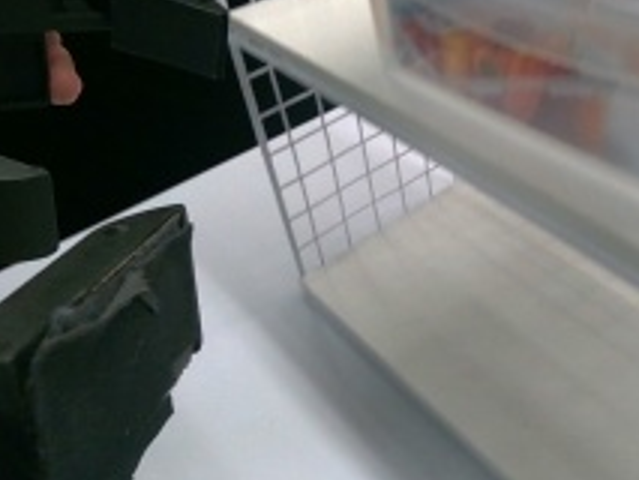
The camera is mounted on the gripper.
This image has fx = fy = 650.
[request] Is point column 502, row 226 farther from the camera than point column 229, row 448, or is it the other way around?
[reply] Point column 502, row 226 lies farther out.
[request] Checking: how far is point column 490, row 373 from my camera right now?
[reply] Around 36.3 cm.
[request] I need to know which of point column 610, row 283 and point column 325, row 19 is farther from the camera.
[reply] Farther: point column 610, row 283
[request] I'd like the distance from the camera to point column 319, row 139.
[reply] The camera is 59.5 cm from point column 319, row 139.
[request] Can you tell if point column 496, row 358 is more than 70 cm away from the camera?
[reply] no
